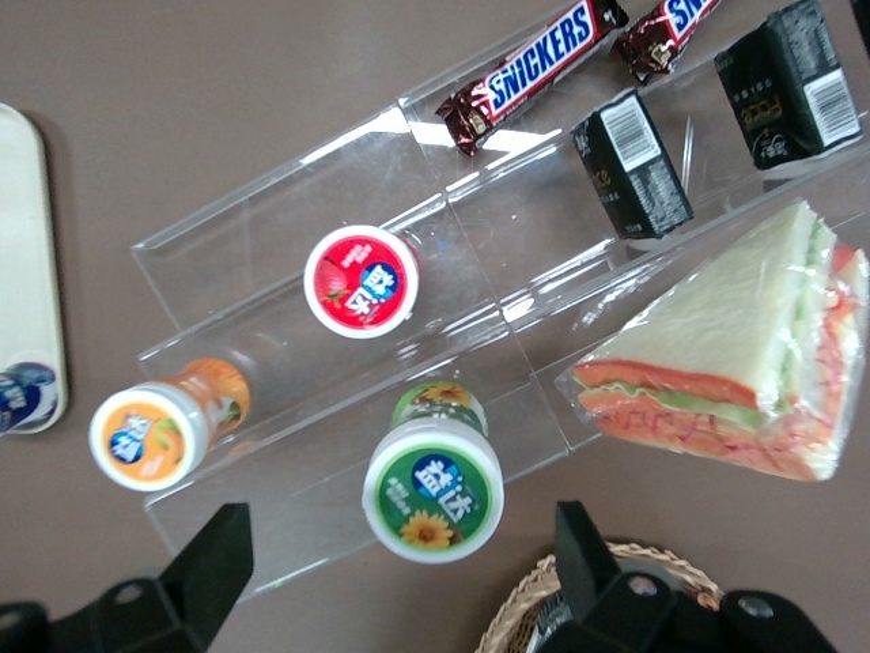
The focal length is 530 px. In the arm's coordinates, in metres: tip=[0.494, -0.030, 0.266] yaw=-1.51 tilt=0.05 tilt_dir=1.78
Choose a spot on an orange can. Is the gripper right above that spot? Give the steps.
Orange can: at (154, 433)
Spot straight below the gripper: (422, 450)
Error right in the picture ≈ -0.143 m
Error up in the picture ≈ -0.012 m (measured parallel to the ground, though from here the point appears above the landing spot)
Picture right, in the arm's axes = (cos(yaw), sin(yaw)) = (cos(-1.51), sin(-1.51)) = (0.061, -0.998)
Picture up, in the arm's axes = (-sin(yaw), cos(yaw)) = (0.998, 0.061)
Move = error right × picture right + error up × picture up = -0.143 × (0.061, -0.998) + (-0.012) × (0.998, 0.061) = (-0.021, 0.142) m
Goal = tip + move = (0.494, -0.030) + (-0.021, 0.142) = (0.473, 0.112) m
Length of the move = √((-0.021)² + 0.142²) = 0.144 m
Lined up (within 0.02 m)? 0.144 ≥ 0.02, so no
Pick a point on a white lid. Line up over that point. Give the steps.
White lid: at (432, 487)
Spot straight below the gripper: (422, 450)
Error right in the picture ≈ 0.004 m
Error up in the picture ≈ -0.014 m
Picture right, in the arm's axes = (cos(yaw), sin(yaw)) = (cos(-1.51), sin(-1.51)) = (0.061, -0.998)
Picture up, in the arm's axes = (-sin(yaw), cos(yaw)) = (0.998, 0.061)
Move = error right × picture right + error up × picture up = 0.004 × (0.061, -0.998) + (-0.014) × (0.998, 0.061) = (-0.014, -0.005) m
Goal = tip + move = (0.494, -0.030) + (-0.014, -0.005) = (0.480, -0.035) m
Length of the move = √((-0.014)² + (-0.005)²) = 0.015 m
Lined up before the move (within 0.02 m)? 0.015 < 0.02, so yes
